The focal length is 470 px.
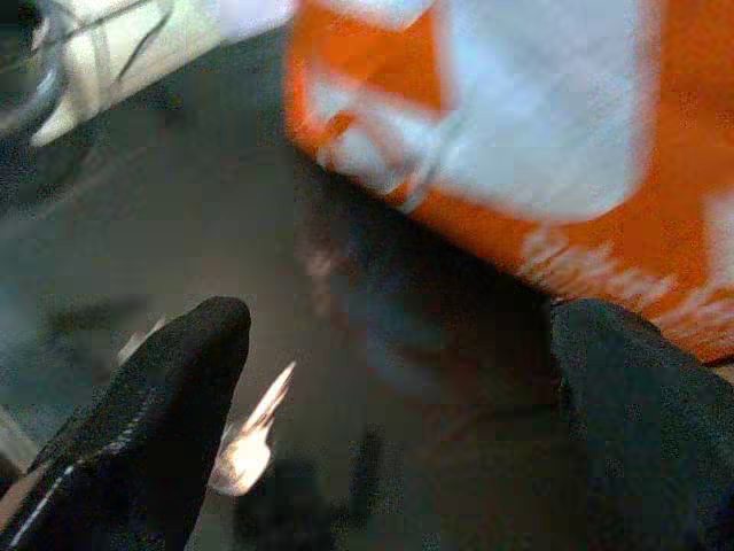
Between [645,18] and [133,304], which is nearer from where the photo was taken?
[645,18]

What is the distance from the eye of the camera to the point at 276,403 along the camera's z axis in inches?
8.14

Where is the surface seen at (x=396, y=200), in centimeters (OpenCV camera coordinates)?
(1.5, -3.5, 23.6)

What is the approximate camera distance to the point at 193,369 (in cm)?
7.1

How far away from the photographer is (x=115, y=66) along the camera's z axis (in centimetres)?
27.5

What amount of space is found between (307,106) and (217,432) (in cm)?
19.4

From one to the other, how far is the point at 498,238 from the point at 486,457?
0.326ft

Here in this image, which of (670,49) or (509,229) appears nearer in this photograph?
(670,49)

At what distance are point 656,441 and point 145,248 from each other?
0.739ft

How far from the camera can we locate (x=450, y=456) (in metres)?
0.208

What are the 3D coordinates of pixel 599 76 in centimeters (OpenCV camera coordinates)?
(6.8, -5.7, 13.6)

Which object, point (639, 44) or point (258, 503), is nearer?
point (639, 44)

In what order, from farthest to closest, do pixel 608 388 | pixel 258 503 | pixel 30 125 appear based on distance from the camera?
pixel 30 125 → pixel 258 503 → pixel 608 388

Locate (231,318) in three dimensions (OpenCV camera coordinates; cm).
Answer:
(-2.6, 0.9, 9.1)

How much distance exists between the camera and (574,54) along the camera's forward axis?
5.37 inches

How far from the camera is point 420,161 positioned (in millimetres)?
208

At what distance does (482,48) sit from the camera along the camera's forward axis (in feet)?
0.505

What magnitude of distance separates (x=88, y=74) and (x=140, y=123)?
1.89 inches

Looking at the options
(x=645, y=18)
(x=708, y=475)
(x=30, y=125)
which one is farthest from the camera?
(x=30, y=125)

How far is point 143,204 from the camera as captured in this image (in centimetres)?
24.0

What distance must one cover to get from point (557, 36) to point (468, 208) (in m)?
0.085

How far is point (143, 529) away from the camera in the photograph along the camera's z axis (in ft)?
0.202

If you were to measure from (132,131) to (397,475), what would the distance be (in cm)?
22.8
